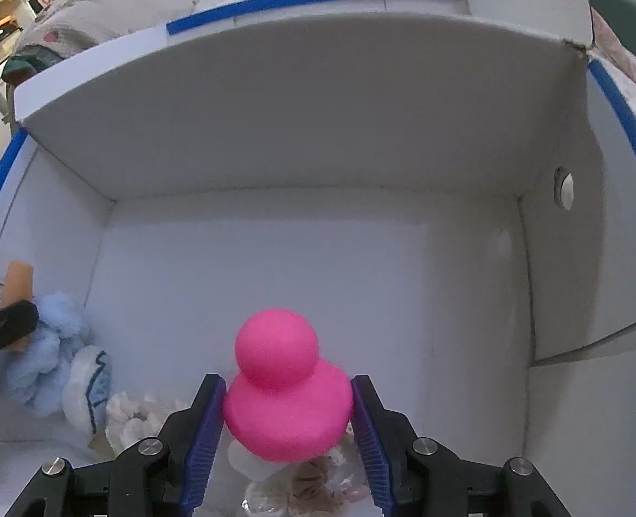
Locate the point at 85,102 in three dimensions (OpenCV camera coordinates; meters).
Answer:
(-0.133, -0.099, 0.147)

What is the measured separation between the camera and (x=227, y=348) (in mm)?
189

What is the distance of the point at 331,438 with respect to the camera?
3.81 inches

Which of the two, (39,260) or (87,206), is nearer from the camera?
(39,260)

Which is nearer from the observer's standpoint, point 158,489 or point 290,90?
point 158,489

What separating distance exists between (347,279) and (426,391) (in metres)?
0.078

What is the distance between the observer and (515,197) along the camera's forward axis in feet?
0.636

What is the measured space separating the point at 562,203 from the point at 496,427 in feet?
0.411

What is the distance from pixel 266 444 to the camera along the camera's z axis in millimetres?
90

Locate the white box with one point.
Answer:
(319, 260)

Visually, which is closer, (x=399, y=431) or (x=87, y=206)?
(x=399, y=431)

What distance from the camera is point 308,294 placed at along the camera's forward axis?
7.65 inches

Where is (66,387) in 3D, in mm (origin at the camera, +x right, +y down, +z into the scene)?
(-160, 78, 156)

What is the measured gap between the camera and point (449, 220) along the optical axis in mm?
198

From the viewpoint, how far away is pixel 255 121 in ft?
0.562

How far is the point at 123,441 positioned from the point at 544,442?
0.225 metres

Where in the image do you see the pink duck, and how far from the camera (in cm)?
(286, 396), 9.3 cm

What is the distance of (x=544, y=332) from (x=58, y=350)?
0.944ft

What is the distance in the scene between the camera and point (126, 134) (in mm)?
177
